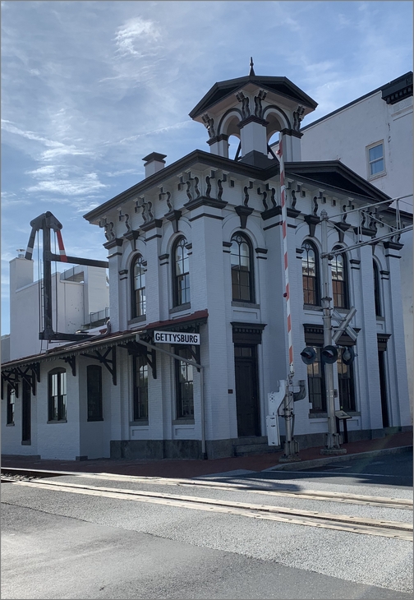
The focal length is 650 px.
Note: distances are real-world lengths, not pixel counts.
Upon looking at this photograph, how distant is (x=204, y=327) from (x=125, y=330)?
4934 mm

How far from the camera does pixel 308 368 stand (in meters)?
20.9

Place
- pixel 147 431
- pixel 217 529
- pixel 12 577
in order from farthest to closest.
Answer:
pixel 147 431
pixel 217 529
pixel 12 577

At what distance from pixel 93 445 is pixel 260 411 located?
6564 millimetres

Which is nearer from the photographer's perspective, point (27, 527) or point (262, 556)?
point (262, 556)

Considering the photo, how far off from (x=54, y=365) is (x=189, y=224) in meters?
8.50

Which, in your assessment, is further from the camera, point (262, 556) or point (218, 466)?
point (218, 466)

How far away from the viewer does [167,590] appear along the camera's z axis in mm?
5648

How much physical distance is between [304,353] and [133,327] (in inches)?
305

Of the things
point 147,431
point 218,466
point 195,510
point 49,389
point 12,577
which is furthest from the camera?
point 49,389

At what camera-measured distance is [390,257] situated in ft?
82.1

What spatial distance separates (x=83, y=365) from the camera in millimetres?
22953

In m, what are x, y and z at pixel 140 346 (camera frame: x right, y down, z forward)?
(-2.07, 1.46, 20.36)

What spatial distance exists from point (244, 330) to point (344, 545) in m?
12.8

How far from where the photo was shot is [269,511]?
908 cm

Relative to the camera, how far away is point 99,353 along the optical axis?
2253 cm

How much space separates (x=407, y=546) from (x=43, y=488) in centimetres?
857

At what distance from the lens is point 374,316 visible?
2336 centimetres

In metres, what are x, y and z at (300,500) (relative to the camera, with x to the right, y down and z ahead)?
(1.43, 3.08, 9.98)

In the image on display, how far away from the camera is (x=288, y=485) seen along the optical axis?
1190 cm

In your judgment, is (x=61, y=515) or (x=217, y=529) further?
(x=61, y=515)

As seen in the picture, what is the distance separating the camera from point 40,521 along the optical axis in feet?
30.5

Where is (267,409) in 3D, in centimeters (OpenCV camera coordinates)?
(184, 335, 1981)
